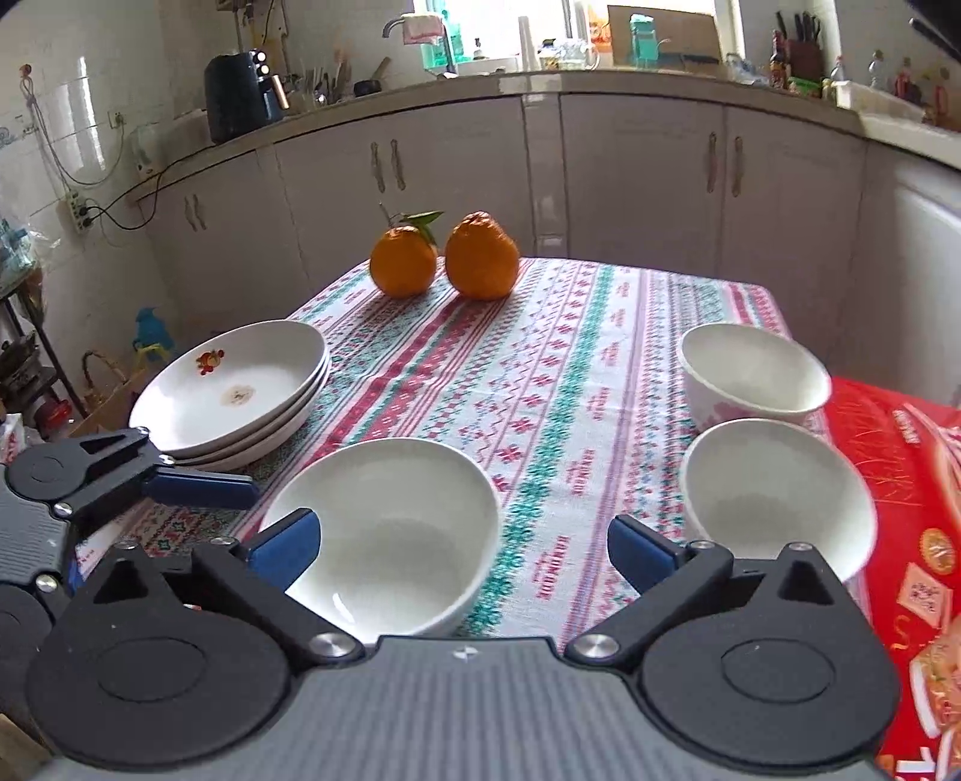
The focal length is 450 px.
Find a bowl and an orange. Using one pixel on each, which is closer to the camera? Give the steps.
Bowl: at (739, 370), depth: about 28.7 cm
Orange: at (482, 264), depth: about 43.4 cm
Compare the depths: 28.7 < 43.4
Closer: bowl
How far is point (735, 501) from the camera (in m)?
0.211
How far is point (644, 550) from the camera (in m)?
0.104
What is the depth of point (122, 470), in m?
0.153
